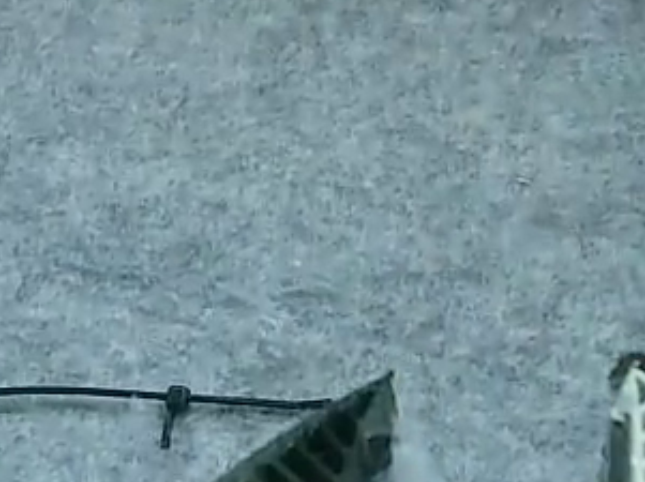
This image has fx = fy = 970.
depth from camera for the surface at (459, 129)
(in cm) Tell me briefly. Depth: 23.2 cm.
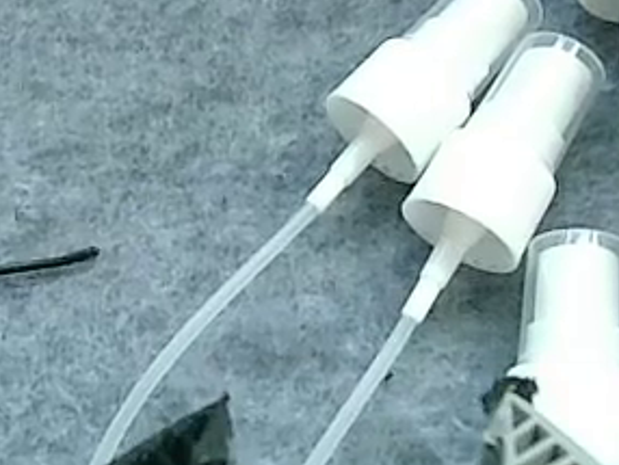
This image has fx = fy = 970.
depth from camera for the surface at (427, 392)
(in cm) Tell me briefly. Depth: 17.9 cm.
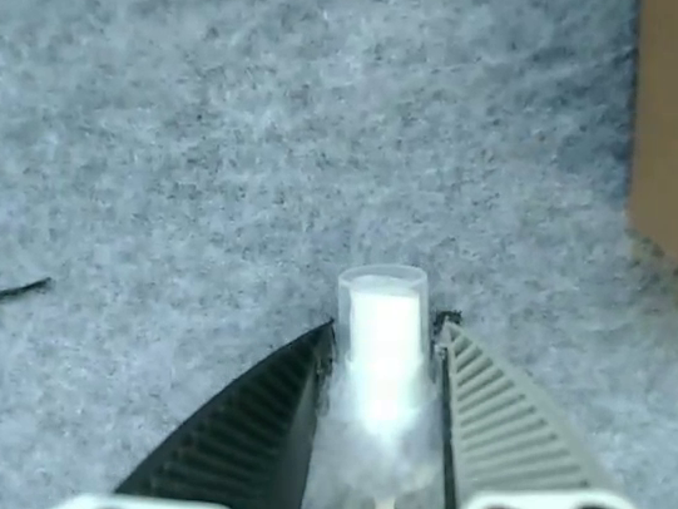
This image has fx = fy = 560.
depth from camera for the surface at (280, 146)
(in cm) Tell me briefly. Depth: 11.5 cm.
